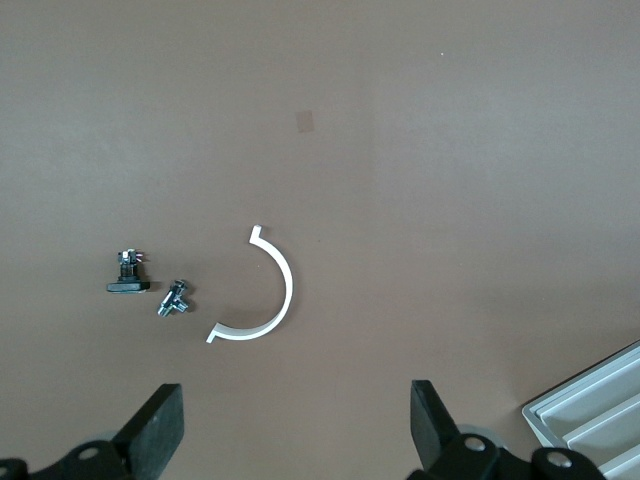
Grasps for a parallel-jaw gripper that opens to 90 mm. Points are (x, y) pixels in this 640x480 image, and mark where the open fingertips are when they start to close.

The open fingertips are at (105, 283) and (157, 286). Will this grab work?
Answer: Yes

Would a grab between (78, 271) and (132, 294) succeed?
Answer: No

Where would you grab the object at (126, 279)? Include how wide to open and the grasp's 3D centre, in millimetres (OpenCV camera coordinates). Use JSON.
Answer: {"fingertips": [[108, 281], [154, 283]], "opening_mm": 71, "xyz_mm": [-293, 58, 589]}

